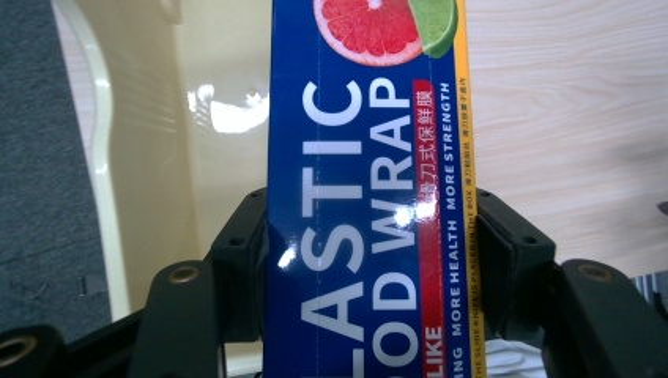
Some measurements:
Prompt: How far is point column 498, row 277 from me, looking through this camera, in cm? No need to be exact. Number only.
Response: 8

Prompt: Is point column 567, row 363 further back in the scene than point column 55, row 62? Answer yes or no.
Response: No

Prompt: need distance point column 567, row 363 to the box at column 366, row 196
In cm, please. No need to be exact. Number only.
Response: 5

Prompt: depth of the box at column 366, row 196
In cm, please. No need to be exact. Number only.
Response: 9

